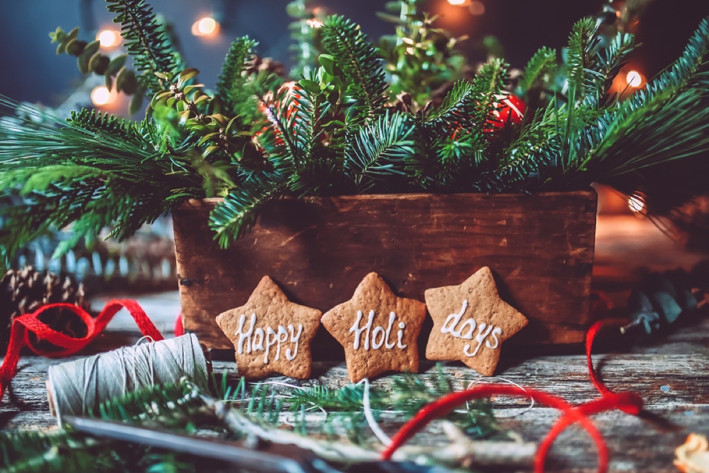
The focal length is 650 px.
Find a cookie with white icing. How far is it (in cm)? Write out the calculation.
Position in the image: (471, 322)
Edge pixels: (464, 362), (482, 268)
Size in the image = √((482 − 464)² + (362 − 268)²) = 96 px
Real size ≈ 7.1 cm
Depth = focal length × real size / size in the image = 650 × 7.1 / 96 = 48.1 cm
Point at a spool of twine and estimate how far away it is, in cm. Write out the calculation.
Position in the image: (123, 373)
Edge pixels: (48, 394), (204, 353)
Size in the image = √((204 − 48)² + (394 − 353)²) = 161 px
Real size ≈ 10.7 cm
Depth = focal length × real size / size in the image = 650 × 10.7 / 161 = 43.2 cm
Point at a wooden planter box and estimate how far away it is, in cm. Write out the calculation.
Position in the image: (400, 255)
Edge pixels: (178, 261), (592, 252)
Size in the image = √((592 − 178)² + (261 − 252)²) = 414 px
Real size ≈ 30.9 cm
Depth = focal length × real size / size in the image = 650 × 30.9 / 414 = 48.5 cm
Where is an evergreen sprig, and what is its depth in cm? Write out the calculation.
Position in the image: (355, 66)
Edge pixels: (336, 15), (374, 117)
Size in the image = √((374 − 336)² + (117 − 15)²) = 109 px
Real size ≈ 7.8 cm
Depth = focal length × real size / size in the image = 650 × 7.8 / 109 = 46.5 cm
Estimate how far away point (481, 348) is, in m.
0.490
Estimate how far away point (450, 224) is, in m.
0.479
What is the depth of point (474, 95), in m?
0.461
